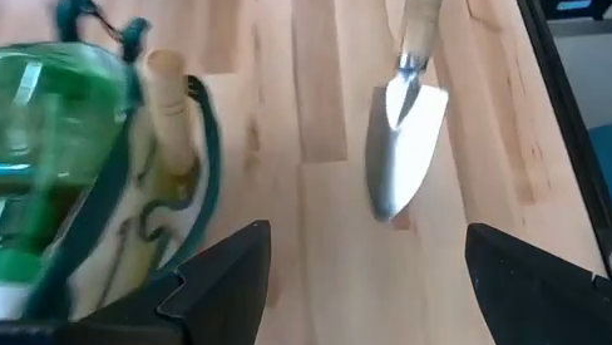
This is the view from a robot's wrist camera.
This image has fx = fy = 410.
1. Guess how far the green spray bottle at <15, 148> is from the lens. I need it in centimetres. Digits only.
20
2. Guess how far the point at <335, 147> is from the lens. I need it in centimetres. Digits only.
35
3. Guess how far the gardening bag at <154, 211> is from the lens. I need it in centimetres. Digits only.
23
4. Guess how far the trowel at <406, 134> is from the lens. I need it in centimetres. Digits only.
20
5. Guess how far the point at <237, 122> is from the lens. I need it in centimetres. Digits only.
37
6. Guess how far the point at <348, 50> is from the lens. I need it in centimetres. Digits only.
39
